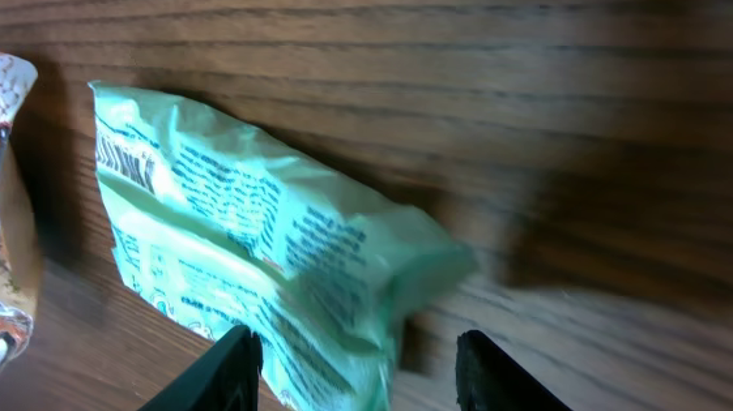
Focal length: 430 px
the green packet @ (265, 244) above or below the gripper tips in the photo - Above
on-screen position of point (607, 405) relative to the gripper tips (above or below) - Below
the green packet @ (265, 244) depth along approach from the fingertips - 21mm
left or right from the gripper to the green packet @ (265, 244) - Left
